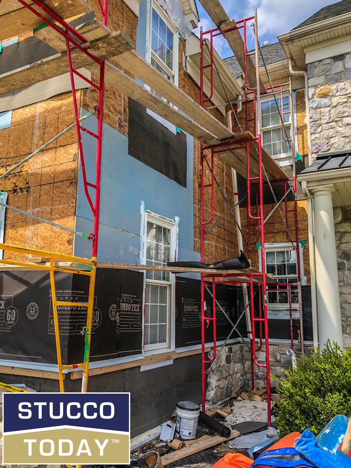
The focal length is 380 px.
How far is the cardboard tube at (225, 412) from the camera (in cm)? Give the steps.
Edge pixels: (216, 412), (233, 412)
Actual size ≈ 31.6 cm
Size in pixels = 233 - 216 = 17 px
Distance = focal length × actual size / size in pixels = 380 × 31.6 / 17 = 706.4 cm
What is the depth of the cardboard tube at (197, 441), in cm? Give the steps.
Edge pixels: (185, 444), (210, 436)
Actual size ≈ 38.7 cm
Size in pixels = √((210 - 185)² + (444 - 436)²) = 26 px
Distance = focal length × actual size / size in pixels = 380 × 38.7 / 26 = 565.6 cm
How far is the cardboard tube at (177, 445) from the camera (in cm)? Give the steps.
Edge pixels: (168, 446), (184, 442)
Actual size ≈ 24.7 cm
Size in pixels = √((184 - 168)² + (446 - 442)²) = 16 px
Distance = focal length × actual size / size in pixels = 380 × 24.7 / 16 = 586.6 cm
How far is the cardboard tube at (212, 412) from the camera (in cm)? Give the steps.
Edge pixels: (215, 407), (210, 416)
Actual size ≈ 20.3 cm
Size in pixels = √((215 - 210)² + (416 - 407)²) = 10 px
Distance = focal length × actual size / size in pixels = 380 × 20.3 / 10 = 771.4 cm
